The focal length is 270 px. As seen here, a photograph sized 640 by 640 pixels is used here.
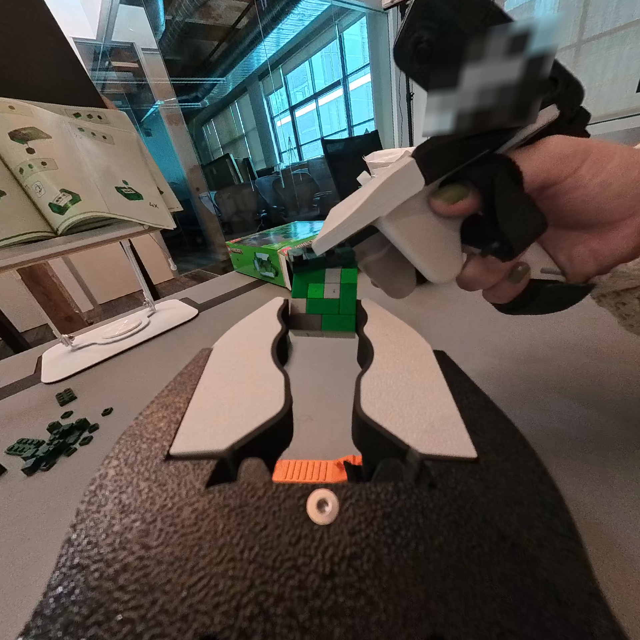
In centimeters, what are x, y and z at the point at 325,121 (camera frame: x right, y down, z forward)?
(9.8, -352.8, 477.2)

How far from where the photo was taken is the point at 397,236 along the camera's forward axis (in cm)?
12.2

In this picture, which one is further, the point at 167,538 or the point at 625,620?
the point at 625,620

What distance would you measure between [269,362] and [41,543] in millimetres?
234

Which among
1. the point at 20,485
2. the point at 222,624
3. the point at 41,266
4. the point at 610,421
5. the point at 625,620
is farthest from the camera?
the point at 41,266

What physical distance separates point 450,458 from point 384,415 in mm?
17

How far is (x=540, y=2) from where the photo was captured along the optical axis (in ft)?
8.70

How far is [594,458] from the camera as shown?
0.524 ft

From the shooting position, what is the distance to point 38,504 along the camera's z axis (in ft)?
0.67

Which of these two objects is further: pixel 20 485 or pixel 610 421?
pixel 20 485

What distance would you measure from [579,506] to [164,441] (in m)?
0.20

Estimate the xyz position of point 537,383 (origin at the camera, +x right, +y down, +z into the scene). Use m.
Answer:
(0.174, 0.051, 0.215)

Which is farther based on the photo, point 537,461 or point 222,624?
point 537,461

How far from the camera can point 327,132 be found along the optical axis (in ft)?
15.82

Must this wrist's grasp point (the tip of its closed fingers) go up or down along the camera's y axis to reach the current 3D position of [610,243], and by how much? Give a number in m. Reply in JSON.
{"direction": "up", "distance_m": 0.030}

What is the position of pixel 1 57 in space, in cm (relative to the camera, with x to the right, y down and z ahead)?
(-42.1, -34.8, 35.6)

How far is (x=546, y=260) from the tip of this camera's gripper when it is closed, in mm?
132

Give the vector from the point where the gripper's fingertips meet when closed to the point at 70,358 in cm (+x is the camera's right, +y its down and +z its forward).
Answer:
(-38.6, 6.9, 27.1)

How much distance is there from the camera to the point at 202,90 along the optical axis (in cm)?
488.8

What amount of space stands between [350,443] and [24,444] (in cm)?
32.0

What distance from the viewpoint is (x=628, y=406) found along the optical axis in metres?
0.18

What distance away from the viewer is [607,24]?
241.6 centimetres

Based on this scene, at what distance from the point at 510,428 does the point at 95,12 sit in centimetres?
419.5

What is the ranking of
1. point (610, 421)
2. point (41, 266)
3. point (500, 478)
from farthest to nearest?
point (41, 266) → point (610, 421) → point (500, 478)

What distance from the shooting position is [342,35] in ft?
12.96

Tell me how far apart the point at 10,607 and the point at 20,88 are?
1.873 feet

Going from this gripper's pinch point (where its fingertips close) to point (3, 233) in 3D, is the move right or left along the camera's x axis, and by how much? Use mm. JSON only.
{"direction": "left", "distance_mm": 383}
